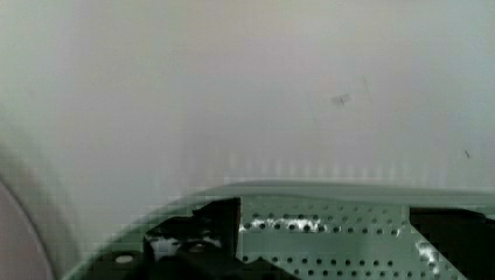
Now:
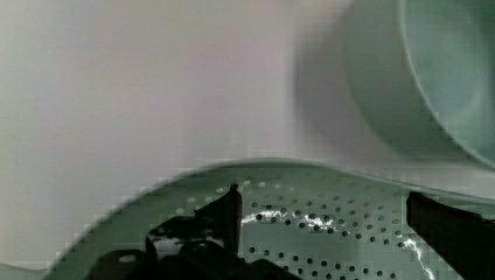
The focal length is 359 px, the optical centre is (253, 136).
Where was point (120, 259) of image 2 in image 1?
on the gripper
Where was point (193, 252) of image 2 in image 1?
on the gripper
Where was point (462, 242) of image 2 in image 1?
on the gripper
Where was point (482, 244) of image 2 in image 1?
on the gripper
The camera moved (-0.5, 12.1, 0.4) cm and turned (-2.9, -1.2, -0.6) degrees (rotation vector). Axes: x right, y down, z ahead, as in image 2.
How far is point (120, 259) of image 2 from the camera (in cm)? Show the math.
Same point in image 1: it moves with the camera, so can't triangulate
Depth by eye ≈ 9.7 cm
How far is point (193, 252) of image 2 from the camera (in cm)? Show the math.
Same point in image 1: it moves with the camera, so can't triangulate
Depth by eye ≈ 10.0 cm
